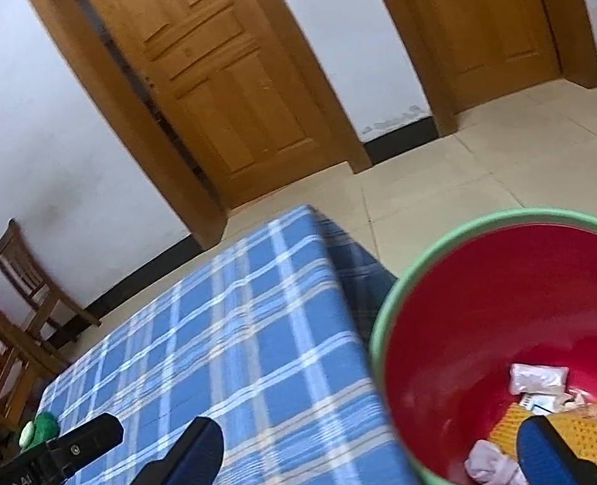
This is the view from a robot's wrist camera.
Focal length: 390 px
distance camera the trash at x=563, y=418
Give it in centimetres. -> 28.7 cm
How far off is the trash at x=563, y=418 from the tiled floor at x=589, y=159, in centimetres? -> 120.8 cm
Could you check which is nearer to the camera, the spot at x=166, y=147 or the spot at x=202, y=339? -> the spot at x=202, y=339
